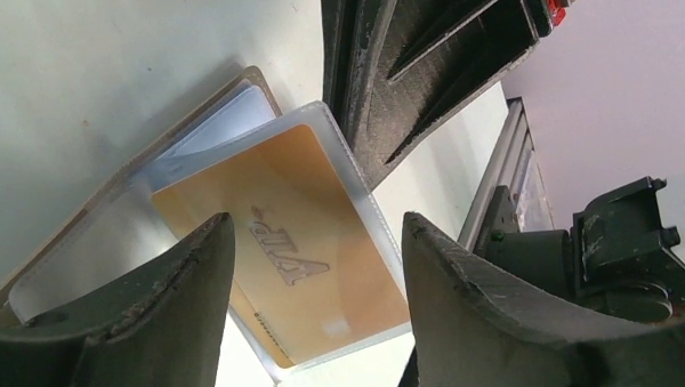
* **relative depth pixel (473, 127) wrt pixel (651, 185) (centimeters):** 12
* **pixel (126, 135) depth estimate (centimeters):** 15
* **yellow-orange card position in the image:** (292, 238)
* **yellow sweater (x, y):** not in view
